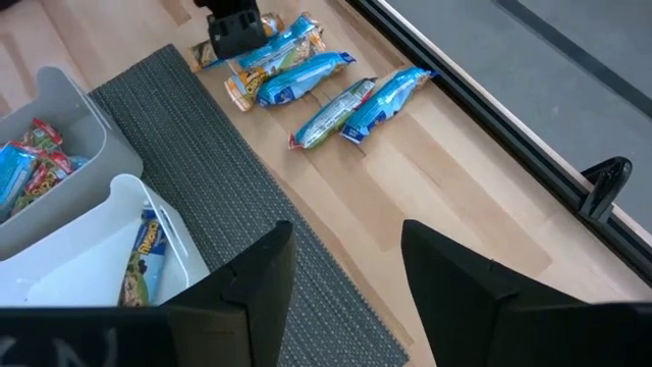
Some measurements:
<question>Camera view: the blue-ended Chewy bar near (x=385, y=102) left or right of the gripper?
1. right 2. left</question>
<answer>1.</answer>
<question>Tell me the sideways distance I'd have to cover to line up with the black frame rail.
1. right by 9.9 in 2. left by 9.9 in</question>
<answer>1.</answer>
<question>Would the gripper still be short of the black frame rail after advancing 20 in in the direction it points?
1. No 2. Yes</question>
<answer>1.</answer>
